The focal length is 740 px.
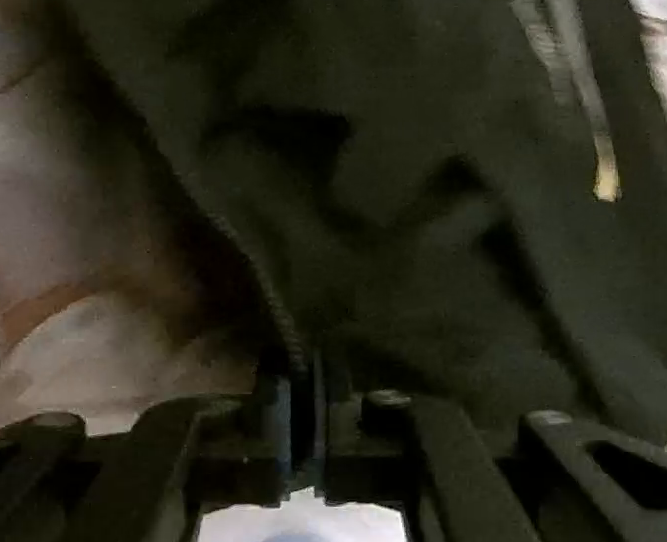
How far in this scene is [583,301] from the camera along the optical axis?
0.390m

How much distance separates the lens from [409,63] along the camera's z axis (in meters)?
0.310

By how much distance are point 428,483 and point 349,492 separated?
0.077ft

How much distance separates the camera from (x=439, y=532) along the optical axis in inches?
2.74

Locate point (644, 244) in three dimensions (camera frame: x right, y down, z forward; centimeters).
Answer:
(22.8, -1.5, 50.8)

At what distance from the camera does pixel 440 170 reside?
1.023 feet

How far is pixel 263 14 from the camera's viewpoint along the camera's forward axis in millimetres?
271

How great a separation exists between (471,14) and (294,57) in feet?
0.529

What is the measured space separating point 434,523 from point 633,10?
0.613m

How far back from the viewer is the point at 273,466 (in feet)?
0.314

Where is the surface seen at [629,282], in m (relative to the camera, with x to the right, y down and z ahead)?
(0.199, 0.011, 0.469)

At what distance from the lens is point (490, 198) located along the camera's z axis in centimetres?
33.2

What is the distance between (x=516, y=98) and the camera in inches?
15.63

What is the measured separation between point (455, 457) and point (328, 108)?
21.0 cm

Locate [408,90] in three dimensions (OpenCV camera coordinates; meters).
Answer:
(0.032, -0.076, 0.306)

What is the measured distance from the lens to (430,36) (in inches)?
12.86
